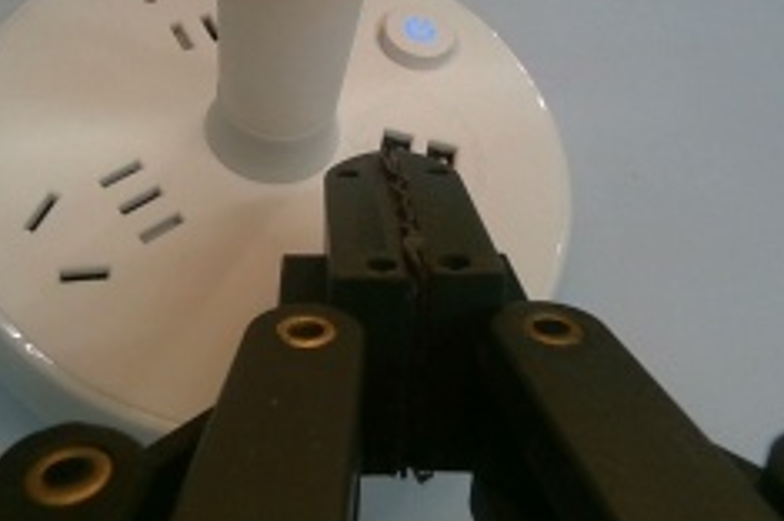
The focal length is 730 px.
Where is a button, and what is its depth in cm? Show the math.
Location: (418, 35)
Endpoints: (381, 36), (455, 36)
Size in pixels = 455 - 381 = 74 px
True size ≈ 1.5 cm
Depth = focal length · true size / size in pixels = 730 · 1.5 / 74 = 14.8 cm
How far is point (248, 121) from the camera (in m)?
0.118
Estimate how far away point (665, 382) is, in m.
0.149
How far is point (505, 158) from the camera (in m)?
0.137
